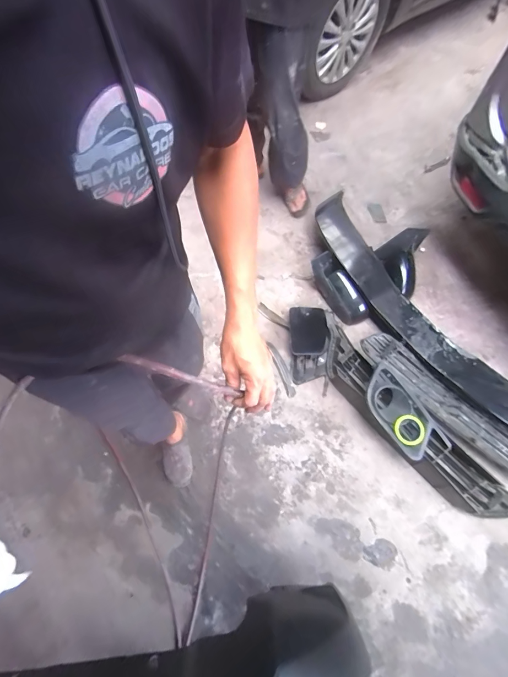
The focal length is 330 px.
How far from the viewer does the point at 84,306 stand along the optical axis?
0.294 meters

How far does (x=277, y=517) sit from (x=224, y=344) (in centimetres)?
88.8

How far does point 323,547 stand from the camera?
111.3cm

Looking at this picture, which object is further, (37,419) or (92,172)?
(37,419)

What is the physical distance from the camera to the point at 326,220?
5.119ft

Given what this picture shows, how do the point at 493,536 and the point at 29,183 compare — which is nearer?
the point at 29,183

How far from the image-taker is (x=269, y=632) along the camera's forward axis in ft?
2.394

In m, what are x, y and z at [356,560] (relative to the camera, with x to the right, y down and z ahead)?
(0.346, 0.747, 1.109)

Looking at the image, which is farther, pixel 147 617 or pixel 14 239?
pixel 147 617

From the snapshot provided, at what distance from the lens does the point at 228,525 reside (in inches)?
44.66

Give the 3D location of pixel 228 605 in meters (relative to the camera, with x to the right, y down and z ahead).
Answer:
(-0.082, 0.853, 1.053)

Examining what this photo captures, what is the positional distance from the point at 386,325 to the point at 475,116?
0.776 meters

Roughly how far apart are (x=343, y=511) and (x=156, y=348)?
93.6 cm

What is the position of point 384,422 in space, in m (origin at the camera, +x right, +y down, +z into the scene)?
(0.440, 0.284, 1.112)

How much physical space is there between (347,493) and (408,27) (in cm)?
267.0

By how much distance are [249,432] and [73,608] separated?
767 mm

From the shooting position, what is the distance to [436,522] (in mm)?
1138

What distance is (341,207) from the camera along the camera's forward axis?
58.90 inches

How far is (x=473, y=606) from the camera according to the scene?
1.053 metres

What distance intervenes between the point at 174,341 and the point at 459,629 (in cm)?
127.6

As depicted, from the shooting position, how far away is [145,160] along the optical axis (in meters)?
0.241
